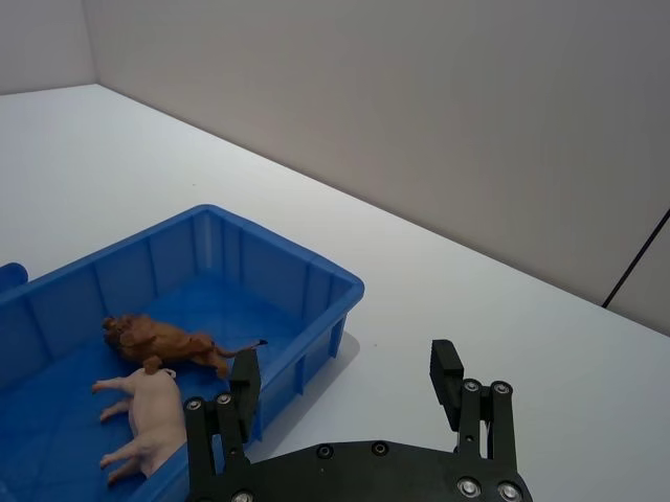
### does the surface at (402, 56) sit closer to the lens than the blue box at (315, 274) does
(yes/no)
No

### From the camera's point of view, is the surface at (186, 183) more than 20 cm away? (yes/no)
Yes

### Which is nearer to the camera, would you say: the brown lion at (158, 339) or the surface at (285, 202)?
The brown lion at (158, 339)

